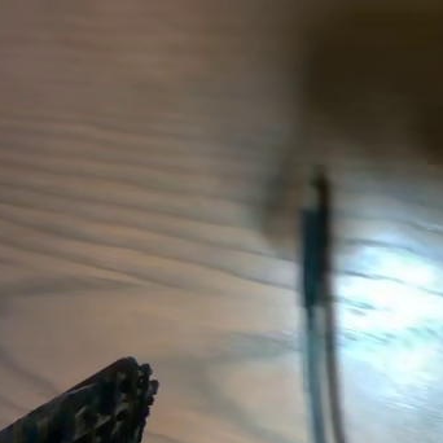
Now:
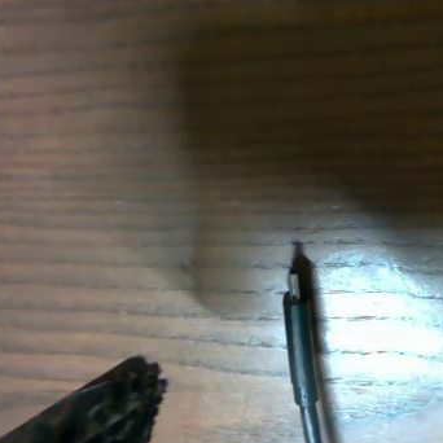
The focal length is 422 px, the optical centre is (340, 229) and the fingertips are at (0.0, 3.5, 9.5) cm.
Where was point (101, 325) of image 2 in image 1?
[153, 224]
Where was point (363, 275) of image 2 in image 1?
[377, 202]
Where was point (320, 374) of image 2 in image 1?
[326, 291]
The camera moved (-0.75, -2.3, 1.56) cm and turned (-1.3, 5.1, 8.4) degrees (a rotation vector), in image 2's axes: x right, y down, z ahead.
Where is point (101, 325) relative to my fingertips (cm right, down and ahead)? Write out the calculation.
Same point in image 1: (153, 224)
Lens distortion: small
With the camera's turn undone = (153, 224) rotated by (1.3, -5.1, -8.4) degrees = (107, 245)
Shift in y = 245 - 325 = -80 px
Pixels from centre = 245 - 229 = 16 px
Depth = (focal length * move down - pixels from centre * move ahead) / shift = (422 * (-2.3) - 16 * 1.56) / (-80) = (-970.6 - 24.96) / (-80) = -995.56 / (-80) = 12.4 cm
Right of the camera = (x - centre x) * depth / focal length = (101 - 340) * 12.4 / 422 = -7.0 cm
Down from the camera = (y - centre y) * depth / focal length = (325 - 229) * 12.4 / 422 = 2.8 cm
From the fingertips = (right, down, depth) - fingertips = (-7.0, 2.8, 12.4) - (0.0, 3.5, 9.5) = (-7.0, -0.7, 2.9) cm
Would closing now pinch that exact spot? no
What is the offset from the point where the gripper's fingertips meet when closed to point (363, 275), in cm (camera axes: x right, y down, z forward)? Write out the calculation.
Same point in image 1: (377, 202)
Lens distortion: small
With the camera's turn undone = (377, 202) rotated by (1.3, -5.1, -8.4) degrees = (334, 190)
Shift in y = 190 - 275 = -85 px
Pixels from centre = 190 - 229 = -39 px
Depth = (focal length * move down - pixels from centre * move ahead) / shift = (422 * (-2.3) - (-39) * 1.56) / (-85) = (-970.6 - (-60.84)) / (-85) = -909.76 / (-85) = 10.7 cm
Right of the camera = (x - centre x) * depth / focal length = (363 - 340) * 10.7 / 422 = 0.6 cm
Down from the camera = (y - centre y) * depth / focal length = (275 - 229) * 10.7 / 422 = 1.2 cm
From the fingertips = (right, down, depth) - fingertips = (0.6, 1.2, 10.7) - (0.0, 3.5, 9.5) = (0.6, -2.3, 1.2) cm
Would closing now pinch that exact spot? no
